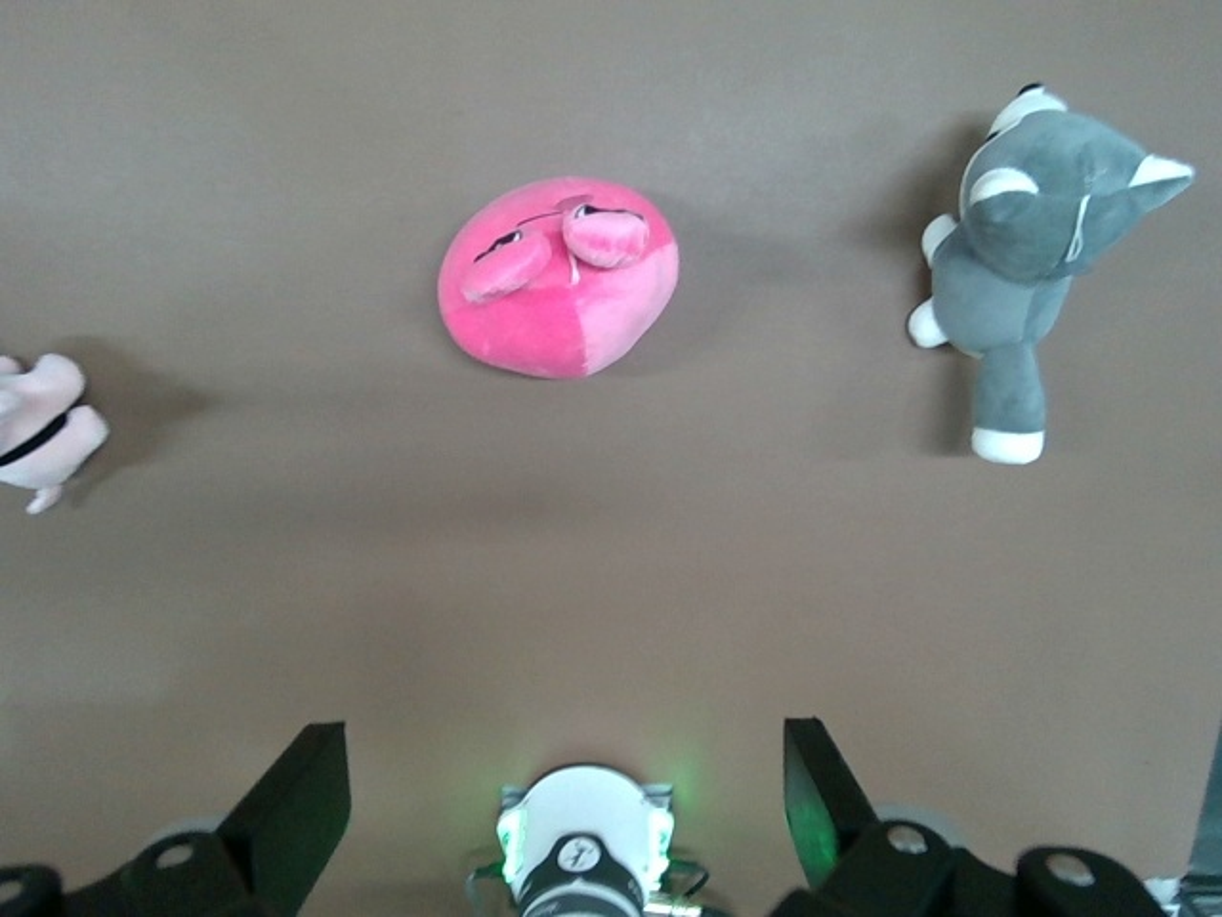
Q1. The pink toy @ (562, 272) is the goal: which vertical direction on screen gets the smaller pale pink-and-white puppy plush @ (48, 438) there?
A1. Up

Q2. Someone wants to drag the pink toy @ (562, 272) to the smaller pale pink-and-white puppy plush @ (48, 438). Do they drag it right or left in the picture?
A2. Left

Q3. Estimate the width of the pink toy @ (562, 272): is it above 27 cm? Write 1 for yes and 0 for no.
A3. 0

